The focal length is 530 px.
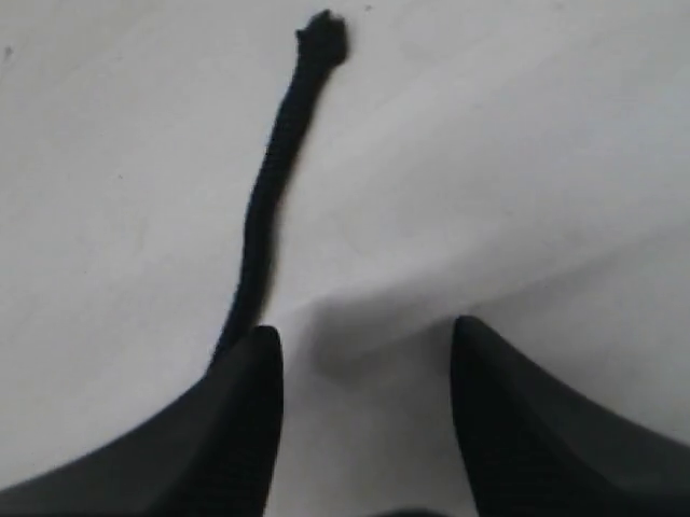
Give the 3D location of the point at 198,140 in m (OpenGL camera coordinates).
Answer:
(-0.039, 0.026, -0.144)

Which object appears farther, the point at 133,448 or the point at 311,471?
the point at 311,471

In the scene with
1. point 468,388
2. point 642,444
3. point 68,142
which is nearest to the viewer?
point 642,444

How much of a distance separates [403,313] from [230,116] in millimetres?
68

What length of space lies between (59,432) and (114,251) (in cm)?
5.7

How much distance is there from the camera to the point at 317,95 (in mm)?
134

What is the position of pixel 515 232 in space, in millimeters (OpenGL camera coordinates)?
(39, 1, -122)

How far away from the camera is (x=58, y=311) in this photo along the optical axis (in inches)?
6.17

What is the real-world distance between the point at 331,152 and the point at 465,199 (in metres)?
0.035

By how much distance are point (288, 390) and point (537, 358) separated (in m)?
0.062

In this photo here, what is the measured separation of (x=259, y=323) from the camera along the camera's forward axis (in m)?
0.140

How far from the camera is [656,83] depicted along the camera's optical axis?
0.115m

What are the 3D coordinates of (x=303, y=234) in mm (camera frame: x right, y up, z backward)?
(-10, 1, -136)

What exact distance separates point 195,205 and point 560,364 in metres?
0.099

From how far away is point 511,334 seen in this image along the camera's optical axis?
0.402 ft

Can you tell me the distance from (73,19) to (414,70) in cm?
10.0

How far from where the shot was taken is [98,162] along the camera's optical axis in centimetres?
15.2

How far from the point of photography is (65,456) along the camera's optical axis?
0.157 metres

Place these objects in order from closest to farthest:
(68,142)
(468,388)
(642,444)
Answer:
(642,444), (468,388), (68,142)

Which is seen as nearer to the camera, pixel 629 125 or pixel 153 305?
pixel 629 125

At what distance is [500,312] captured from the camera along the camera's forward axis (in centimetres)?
12.3

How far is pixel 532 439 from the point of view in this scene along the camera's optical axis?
7.0 centimetres

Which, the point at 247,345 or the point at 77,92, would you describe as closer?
the point at 247,345
